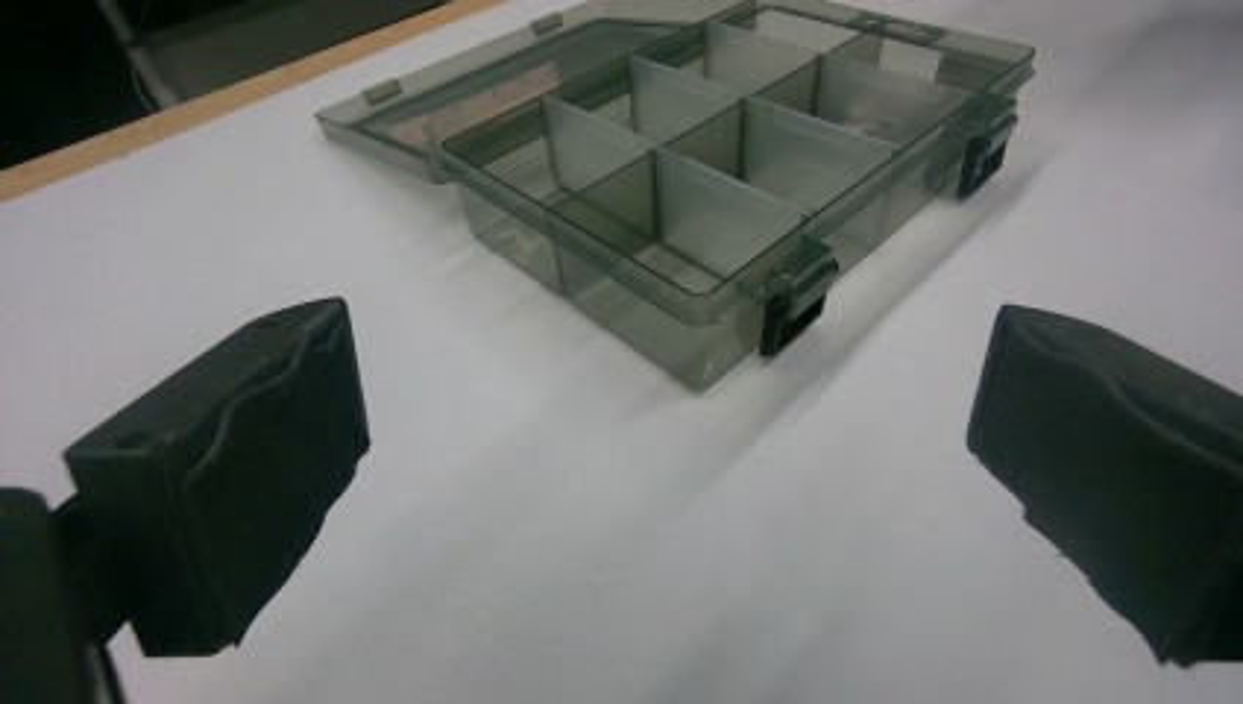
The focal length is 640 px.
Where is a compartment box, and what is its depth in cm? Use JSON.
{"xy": [693, 148], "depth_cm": 23.0}
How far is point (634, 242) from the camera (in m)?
0.24
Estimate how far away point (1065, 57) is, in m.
0.34
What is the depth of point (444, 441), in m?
0.19
